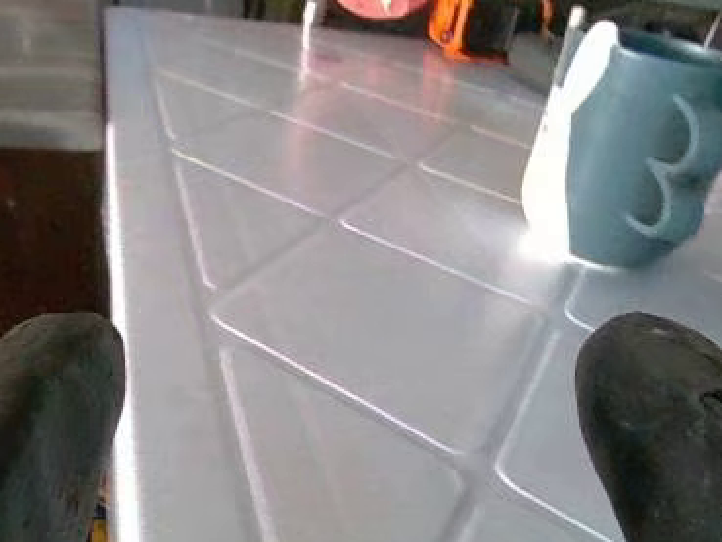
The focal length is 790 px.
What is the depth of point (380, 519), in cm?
19.7
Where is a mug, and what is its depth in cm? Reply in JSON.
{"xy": [642, 108], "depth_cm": 30.3}
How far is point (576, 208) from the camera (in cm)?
33.5
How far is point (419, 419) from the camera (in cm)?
23.6
